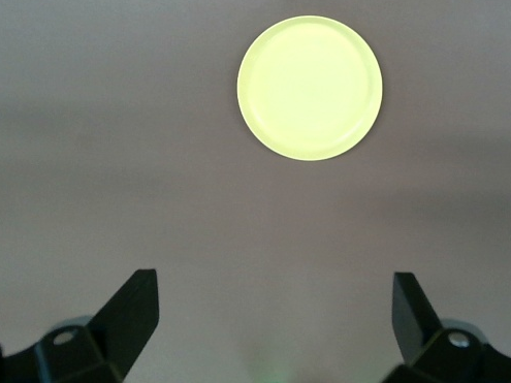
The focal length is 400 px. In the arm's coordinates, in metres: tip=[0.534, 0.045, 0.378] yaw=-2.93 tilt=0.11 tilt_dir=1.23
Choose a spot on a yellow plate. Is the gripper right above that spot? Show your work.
Yellow plate: pixel (309, 81)
Where the gripper would land: (311, 121)
Offset right in the image ≈ -0.003 m
Offset up in the image ≈ 0.054 m
Image right, in the arm's axes = (cos(yaw), sin(yaw)) = (cos(-2.93), sin(-2.93)) = (-0.978, -0.210)
Image up, in the arm's axes = (-sin(yaw), cos(yaw)) = (0.210, -0.978)
Move = offset right × image right + offset up × image up = -0.003 × (-0.978, -0.210) + 0.054 × (0.210, -0.978) = (0.014, -0.052) m
Goal = tip + move = (0.534, 0.045) + (0.014, -0.052) = (0.548, -0.007) m
Distance to move = √(0.014² + (-0.052)²) = 0.054 m
Lined up (within 0.02 m)? 0.054 ≥ 0.02, so no
